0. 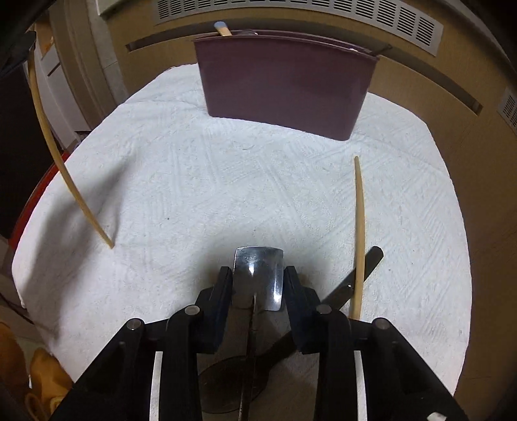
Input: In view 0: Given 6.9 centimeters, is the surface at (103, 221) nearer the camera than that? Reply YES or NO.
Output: NO
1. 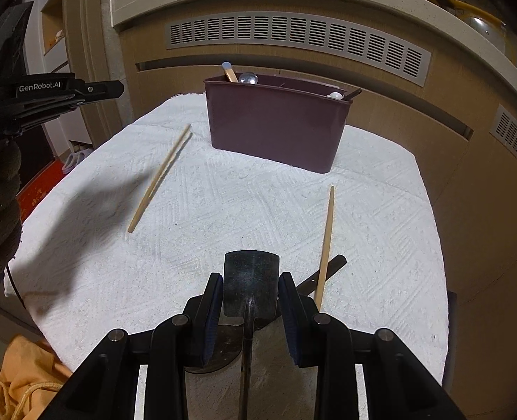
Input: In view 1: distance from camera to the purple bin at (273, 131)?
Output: ~26.4 centimeters
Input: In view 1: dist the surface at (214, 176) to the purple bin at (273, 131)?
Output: ~9.5 centimeters
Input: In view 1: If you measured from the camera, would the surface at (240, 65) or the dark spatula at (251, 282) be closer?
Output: The dark spatula at (251, 282)
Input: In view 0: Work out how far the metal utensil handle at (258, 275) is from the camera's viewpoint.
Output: ~11.0 centimeters
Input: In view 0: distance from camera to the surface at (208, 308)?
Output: ~7.8 centimeters
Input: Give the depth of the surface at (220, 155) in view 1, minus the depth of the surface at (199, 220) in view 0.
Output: 15.2 centimeters
